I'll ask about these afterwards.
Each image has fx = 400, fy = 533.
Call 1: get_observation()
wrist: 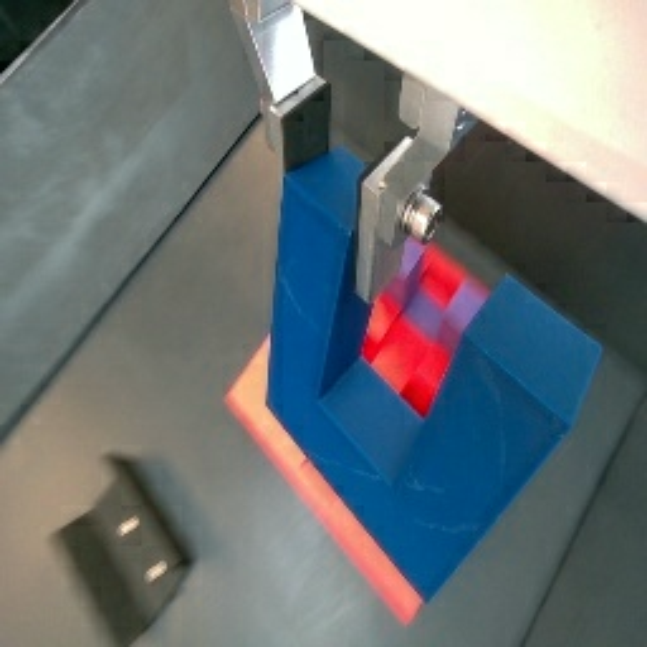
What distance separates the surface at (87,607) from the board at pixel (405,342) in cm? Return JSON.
{"value_cm": 40.0}
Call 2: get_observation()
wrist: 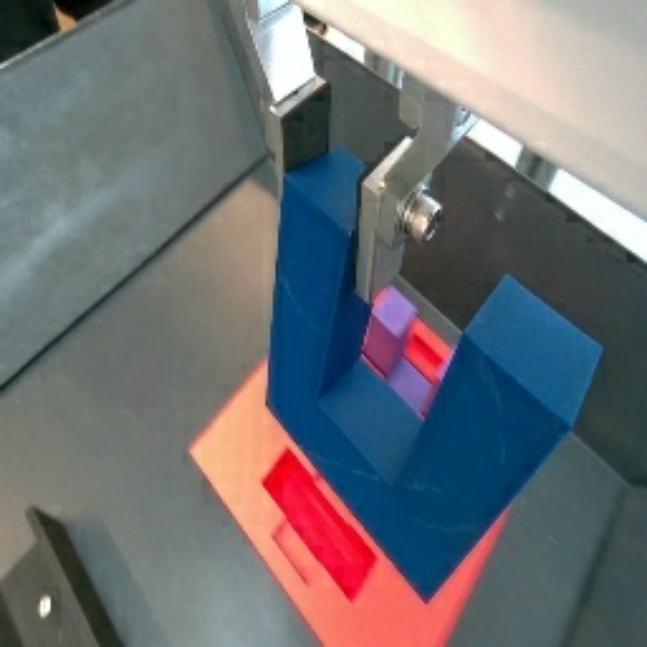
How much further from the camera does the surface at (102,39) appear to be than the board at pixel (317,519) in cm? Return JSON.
{"value_cm": 10.4}
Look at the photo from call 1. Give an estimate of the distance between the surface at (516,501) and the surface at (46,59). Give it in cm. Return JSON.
{"value_cm": 64.1}
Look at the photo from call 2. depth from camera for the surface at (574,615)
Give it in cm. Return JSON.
{"value_cm": 34.8}
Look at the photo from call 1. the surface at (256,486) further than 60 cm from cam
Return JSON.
{"value": false}
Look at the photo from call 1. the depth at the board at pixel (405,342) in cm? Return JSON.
{"value_cm": 40.6}
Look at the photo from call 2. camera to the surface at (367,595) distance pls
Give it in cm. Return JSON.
{"value_cm": 30.7}
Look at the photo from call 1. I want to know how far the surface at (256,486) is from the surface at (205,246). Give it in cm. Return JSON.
{"value_cm": 24.6}
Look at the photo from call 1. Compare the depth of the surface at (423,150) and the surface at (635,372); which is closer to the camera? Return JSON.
{"value": "surface at (423,150)"}
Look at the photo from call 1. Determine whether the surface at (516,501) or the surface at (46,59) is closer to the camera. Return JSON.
{"value": "surface at (516,501)"}
